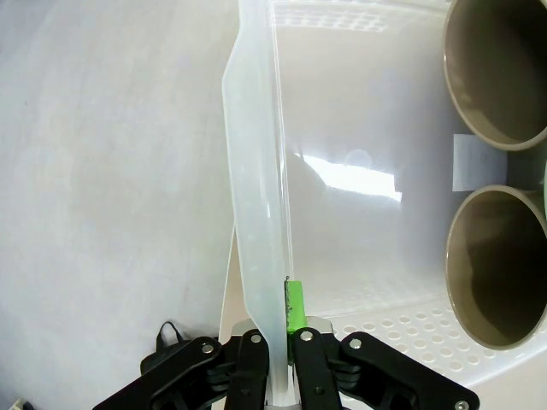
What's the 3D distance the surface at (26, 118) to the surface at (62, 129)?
They're about 8.7 inches apart.

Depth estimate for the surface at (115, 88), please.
About 32.2 inches.

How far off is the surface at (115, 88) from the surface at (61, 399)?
Somewhere around 68.5 inches.

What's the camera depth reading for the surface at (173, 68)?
I'd estimate 31.3 inches.

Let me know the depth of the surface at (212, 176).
The surface at (212, 176) sits about 34.1 inches away.

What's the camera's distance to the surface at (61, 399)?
I'd say 49.8 inches.

